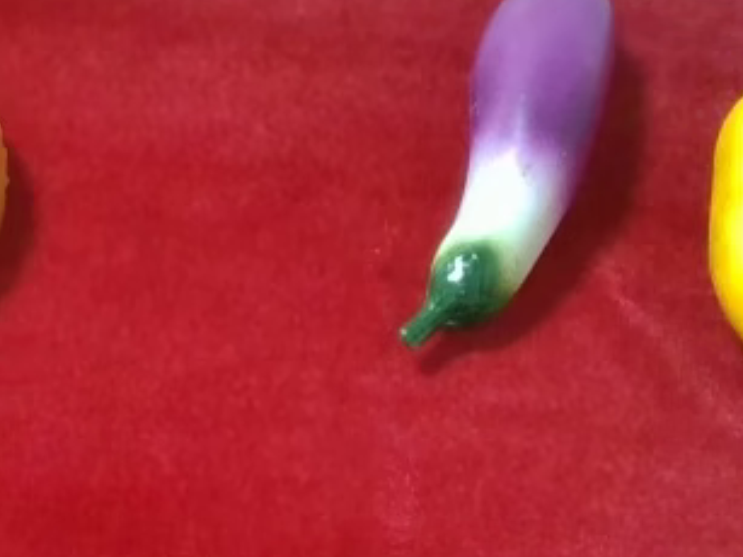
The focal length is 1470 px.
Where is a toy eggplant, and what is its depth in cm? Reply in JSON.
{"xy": [523, 139], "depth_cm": 51.8}
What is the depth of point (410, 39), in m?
0.623
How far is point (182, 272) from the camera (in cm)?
53.5
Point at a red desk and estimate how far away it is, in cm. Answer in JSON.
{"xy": [214, 347], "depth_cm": 51.0}
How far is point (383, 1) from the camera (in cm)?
64.2
